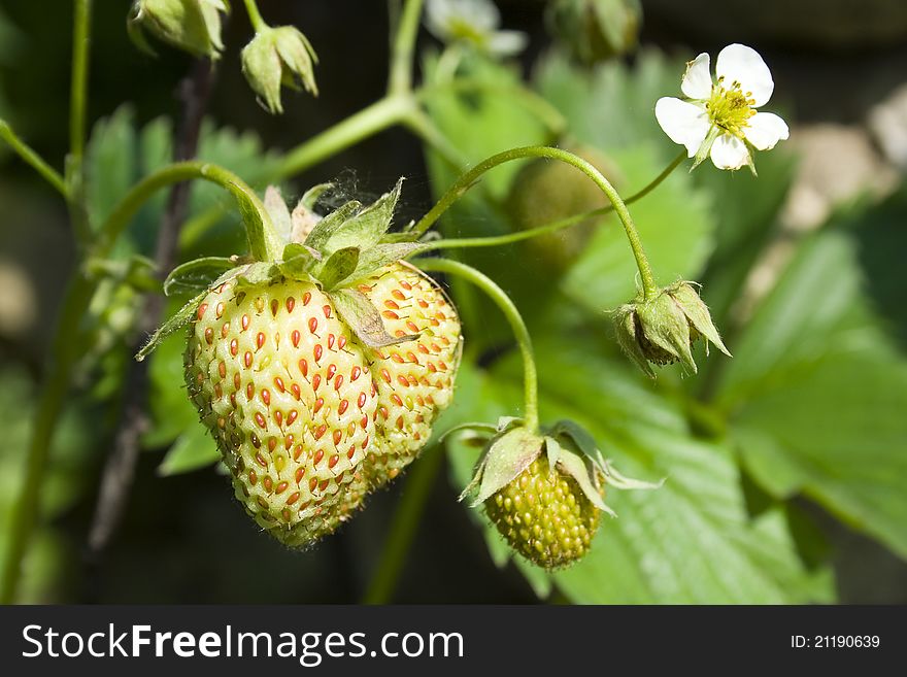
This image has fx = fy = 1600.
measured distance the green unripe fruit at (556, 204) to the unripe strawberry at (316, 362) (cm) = 5.9
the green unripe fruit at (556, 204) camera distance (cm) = 18.6
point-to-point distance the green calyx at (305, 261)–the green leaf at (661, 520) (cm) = 7.2
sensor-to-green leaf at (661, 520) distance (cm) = 18.9
